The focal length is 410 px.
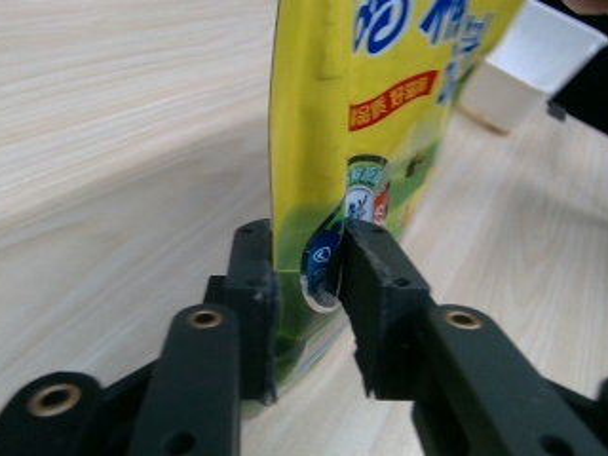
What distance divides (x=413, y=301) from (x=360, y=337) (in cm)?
1.6

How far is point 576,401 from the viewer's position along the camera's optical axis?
6.5 cm

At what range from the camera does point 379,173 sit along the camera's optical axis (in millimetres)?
115

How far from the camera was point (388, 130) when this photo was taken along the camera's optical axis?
100 mm

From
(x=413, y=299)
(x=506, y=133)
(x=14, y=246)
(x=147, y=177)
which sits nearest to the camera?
(x=413, y=299)

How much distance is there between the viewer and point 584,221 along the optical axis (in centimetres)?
34.5

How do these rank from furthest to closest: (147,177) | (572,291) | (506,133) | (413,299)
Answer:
(506,133) → (572,291) → (147,177) → (413,299)

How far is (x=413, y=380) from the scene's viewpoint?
0.08 m

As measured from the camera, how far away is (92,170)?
7.95 inches

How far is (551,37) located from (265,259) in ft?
1.76

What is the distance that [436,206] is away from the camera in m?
0.29

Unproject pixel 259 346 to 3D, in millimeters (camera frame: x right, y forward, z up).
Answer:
(-9, 78, -22)

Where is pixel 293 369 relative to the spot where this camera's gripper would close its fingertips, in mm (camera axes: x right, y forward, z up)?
(-4, 8, -34)

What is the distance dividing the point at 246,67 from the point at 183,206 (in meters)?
0.17

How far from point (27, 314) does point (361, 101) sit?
0.14 meters

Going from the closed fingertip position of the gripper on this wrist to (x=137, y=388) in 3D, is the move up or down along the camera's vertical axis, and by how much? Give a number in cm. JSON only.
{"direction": "down", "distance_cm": 1.8}

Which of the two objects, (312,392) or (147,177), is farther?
(147,177)

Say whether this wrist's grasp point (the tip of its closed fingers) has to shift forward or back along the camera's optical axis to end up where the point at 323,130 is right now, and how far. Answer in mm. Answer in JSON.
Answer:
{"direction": "back", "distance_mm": 40}

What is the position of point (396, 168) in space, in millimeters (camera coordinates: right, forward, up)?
(26, 122, 17)

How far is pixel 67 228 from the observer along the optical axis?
0.17m

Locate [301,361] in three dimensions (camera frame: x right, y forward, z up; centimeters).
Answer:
(-0.1, 12.5, -4.1)

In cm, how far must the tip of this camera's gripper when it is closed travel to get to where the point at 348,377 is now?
8.4

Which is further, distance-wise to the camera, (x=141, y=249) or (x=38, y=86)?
(x=38, y=86)

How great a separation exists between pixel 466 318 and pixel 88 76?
0.882 ft

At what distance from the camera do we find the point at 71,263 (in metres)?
0.16

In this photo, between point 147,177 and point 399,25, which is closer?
point 399,25

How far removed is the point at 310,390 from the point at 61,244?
121 millimetres
